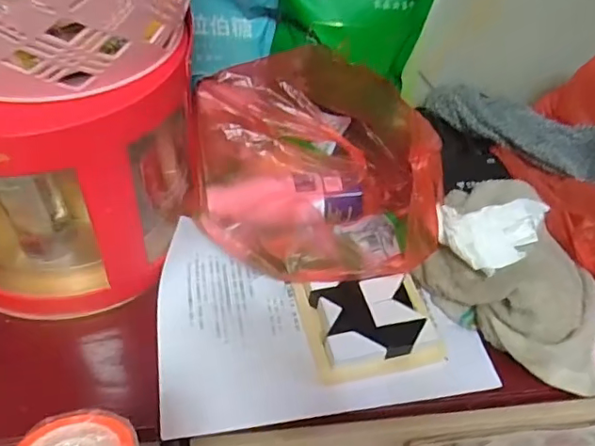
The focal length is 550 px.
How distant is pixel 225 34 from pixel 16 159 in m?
0.304

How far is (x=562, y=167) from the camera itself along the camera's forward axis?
0.626 m

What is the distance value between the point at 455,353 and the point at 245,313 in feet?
0.658

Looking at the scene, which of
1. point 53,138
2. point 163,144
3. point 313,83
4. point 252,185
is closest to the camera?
point 53,138

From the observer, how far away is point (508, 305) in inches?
19.81

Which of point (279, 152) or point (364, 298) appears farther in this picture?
point (279, 152)

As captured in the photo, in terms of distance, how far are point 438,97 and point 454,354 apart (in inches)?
13.69

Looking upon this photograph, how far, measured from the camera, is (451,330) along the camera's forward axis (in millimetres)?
528

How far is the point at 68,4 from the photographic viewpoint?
312mm

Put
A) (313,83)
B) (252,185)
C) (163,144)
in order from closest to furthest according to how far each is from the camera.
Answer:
(163,144) < (252,185) < (313,83)

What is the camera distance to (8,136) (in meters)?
0.356

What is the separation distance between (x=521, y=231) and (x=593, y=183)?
13.2 centimetres

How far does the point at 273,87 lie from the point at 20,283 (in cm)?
30.0

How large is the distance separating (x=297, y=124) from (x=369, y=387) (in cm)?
25.7

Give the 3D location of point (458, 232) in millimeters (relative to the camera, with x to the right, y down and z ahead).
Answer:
(150, 9, 514)

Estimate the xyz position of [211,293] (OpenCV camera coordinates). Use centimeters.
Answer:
(-8.3, 6.8, 53.3)

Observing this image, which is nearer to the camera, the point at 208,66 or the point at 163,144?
the point at 163,144

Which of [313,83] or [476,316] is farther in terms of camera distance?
[313,83]

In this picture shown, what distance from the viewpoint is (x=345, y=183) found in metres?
0.578

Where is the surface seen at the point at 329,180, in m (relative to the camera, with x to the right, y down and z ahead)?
(0.034, -0.045, 0.577)

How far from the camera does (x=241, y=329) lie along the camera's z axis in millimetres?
510

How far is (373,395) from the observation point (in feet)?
1.551

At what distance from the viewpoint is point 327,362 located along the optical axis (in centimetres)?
48.1
